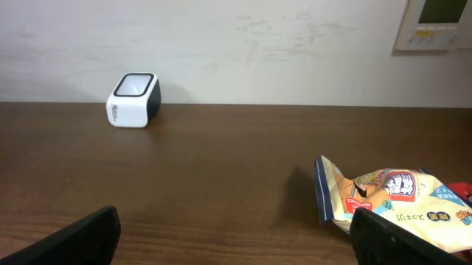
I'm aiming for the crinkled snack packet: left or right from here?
right
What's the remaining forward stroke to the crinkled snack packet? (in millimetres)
152 mm
